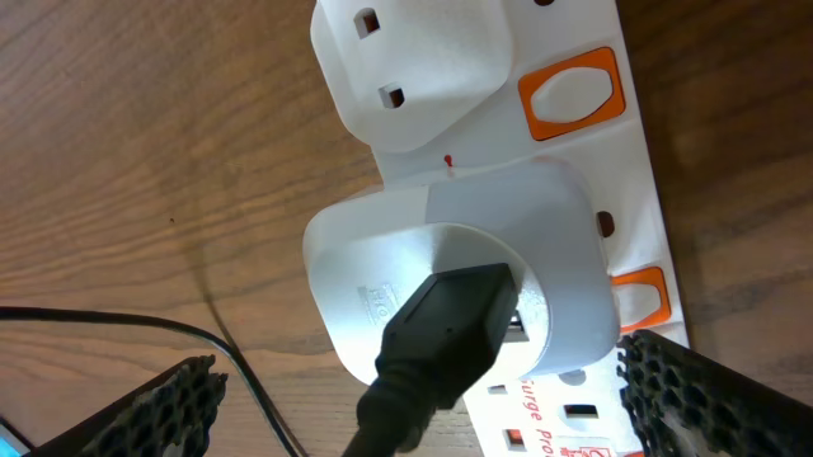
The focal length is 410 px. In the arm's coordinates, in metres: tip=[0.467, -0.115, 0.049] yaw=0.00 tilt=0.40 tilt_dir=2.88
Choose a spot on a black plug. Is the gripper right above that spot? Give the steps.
Black plug: pixel (445, 331)
Going straight down, the gripper lands at: (466, 276)
Offset right in the image ~ 0.018 m, ignoring height (the point only appears left of the landing spot because of the viewpoint)
Offset up in the image ~ 0.032 m, ignoring height (the point only appears below the landing spot because of the viewpoint)
Image right, in the arm's axes = (cos(yaw), sin(yaw)) = (cos(0.00), sin(0.00)) = (1.000, 0.000)
Image up, in the arm's axes = (-sin(yaw), cos(yaw)) = (0.000, 1.000)
Move = offset right * image right + offset up * image up = 0.018 * (1.000, 0.000) + 0.032 * (0.000, 1.000) = (0.018, 0.032) m
Goal = tip + move = (0.467, -0.115) + (0.018, 0.032) = (0.485, -0.083) m
Length of the move = sqrt(0.018**2 + 0.032**2) = 0.037 m
Lined up (within 0.02 m)? 0.037 >= 0.02, so no
